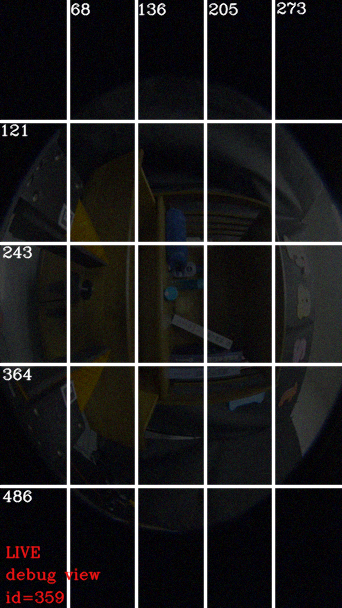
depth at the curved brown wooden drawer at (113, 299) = 17 cm
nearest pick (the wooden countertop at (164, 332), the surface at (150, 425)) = the wooden countertop at (164, 332)
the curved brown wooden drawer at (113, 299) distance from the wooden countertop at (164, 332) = 22 cm
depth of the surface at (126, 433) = 18 cm
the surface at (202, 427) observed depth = 77 cm
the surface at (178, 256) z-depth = 40 cm
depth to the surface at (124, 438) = 18 cm
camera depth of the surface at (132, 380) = 17 cm
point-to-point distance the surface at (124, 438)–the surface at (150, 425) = 92 cm
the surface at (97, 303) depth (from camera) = 18 cm
